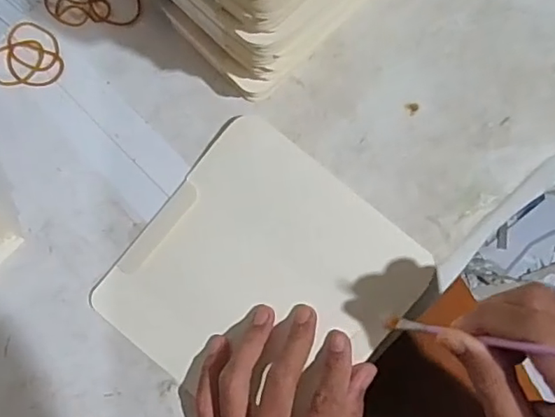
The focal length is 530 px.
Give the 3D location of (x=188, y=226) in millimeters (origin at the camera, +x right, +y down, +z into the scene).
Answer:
(-60, 12, 354)

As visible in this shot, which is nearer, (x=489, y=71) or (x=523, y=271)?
(x=489, y=71)

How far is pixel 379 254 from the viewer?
13.88 inches

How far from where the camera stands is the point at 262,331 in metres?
0.34

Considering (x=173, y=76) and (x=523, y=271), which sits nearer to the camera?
(x=173, y=76)

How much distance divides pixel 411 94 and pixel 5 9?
27.8cm

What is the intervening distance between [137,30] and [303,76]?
4.69 inches

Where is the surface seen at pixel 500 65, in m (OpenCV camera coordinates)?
(0.140, -0.091, 0.361)

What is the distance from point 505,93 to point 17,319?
0.35m

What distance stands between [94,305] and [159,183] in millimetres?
93

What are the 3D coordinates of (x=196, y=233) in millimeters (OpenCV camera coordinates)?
(-55, 17, 354)

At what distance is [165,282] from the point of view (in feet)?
1.15

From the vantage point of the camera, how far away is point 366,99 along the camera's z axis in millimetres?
364

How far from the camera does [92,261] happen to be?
35.1 centimetres

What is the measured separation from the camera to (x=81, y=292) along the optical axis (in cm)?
35.0

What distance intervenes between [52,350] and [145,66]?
205 mm

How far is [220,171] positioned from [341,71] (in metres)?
0.10

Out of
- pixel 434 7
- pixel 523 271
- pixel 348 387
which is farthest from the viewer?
pixel 523 271

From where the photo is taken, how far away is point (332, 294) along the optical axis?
352mm

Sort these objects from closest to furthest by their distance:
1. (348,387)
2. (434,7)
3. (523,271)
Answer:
(348,387) < (434,7) < (523,271)

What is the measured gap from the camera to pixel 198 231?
1.161 feet

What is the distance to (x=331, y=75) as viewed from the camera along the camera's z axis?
36.3 cm

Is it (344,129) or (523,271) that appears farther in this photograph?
(523,271)
